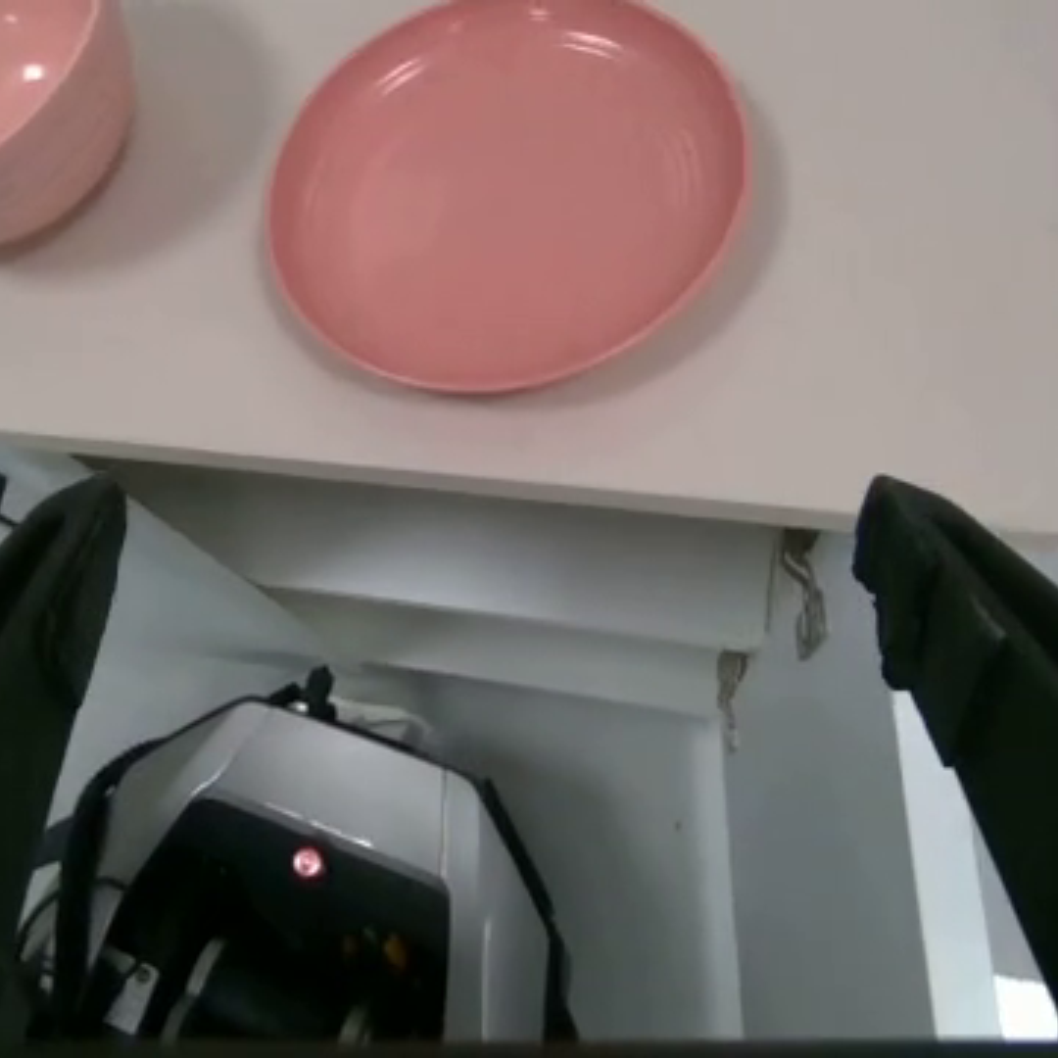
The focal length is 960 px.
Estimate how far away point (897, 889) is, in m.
0.300
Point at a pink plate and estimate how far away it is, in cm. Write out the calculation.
Location: (509, 180)
Endpoints: (271, 196), (747, 196)
Apparent size = 747 - 271 = 476 px
True size ~ 17.0 cm
Distance from the camera = focal length * true size / apparent size = 960 * 17.0 / 476 = 34.3 cm
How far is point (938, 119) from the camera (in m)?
0.327
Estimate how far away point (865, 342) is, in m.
0.308
